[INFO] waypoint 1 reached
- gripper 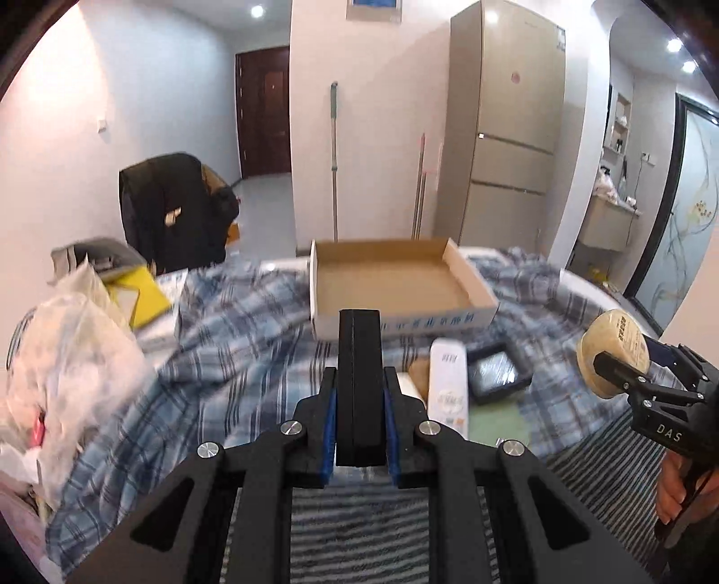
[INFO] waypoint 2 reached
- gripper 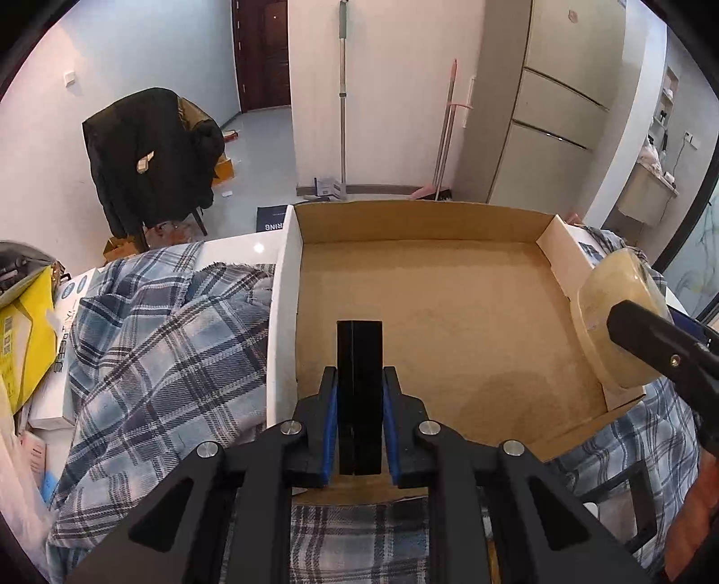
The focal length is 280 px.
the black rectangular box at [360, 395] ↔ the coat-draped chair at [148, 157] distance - 125 cm.
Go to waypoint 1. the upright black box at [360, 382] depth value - 11 cm.
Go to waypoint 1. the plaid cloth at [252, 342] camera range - 31 cm.
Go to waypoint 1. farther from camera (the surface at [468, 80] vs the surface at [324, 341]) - The surface at [468, 80].
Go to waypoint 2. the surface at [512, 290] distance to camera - 20 cm.
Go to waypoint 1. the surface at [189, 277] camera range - 41 cm.
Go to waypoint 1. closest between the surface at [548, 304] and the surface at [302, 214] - The surface at [548, 304].
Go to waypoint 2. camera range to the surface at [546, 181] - 98 cm.
